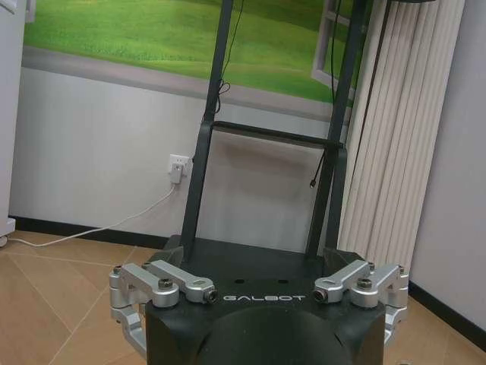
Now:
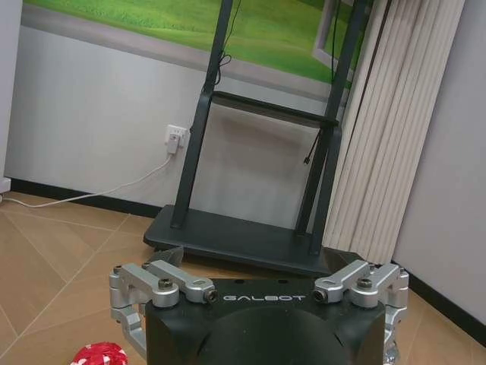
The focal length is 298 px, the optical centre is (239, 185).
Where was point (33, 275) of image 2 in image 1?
[37, 325]
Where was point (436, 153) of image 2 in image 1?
[446, 167]
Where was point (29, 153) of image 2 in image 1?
[33, 191]
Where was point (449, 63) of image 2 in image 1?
[451, 75]
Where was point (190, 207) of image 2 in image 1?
[197, 236]
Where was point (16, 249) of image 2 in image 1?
[20, 296]
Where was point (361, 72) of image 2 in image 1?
[361, 91]
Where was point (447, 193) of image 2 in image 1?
[462, 209]
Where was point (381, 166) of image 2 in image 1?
[390, 184]
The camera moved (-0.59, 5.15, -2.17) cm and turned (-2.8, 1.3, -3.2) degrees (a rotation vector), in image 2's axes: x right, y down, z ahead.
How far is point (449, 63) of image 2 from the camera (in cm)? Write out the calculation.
Same point in image 1: (451, 75)
Lens distortion: small
Without the rotation = (451, 75) rotated by (2.8, -1.3, 3.2) degrees = (451, 72)
Disparity in y = 72 - 63 = 9 px, too small to triangulate
Depth by eye: about 126.6 cm
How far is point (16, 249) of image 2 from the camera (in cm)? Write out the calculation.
Same point in image 1: (20, 296)
Lens distortion: small
Without the rotation = (20, 296) rotated by (2.8, -1.3, 3.2) degrees = (8, 269)
Disparity in y = 269 - 249 = 20 px
Pixels from centre = 269 - 185 = 84 px
Depth = (focal length * move down - pixels from centre * move ahead) / disparity = (298 * 5.15 - 84 * (-2.17)) / 20 = (1534.7 - (-182.28)) / 20 = 1716.98 / 20 = 85.8 cm
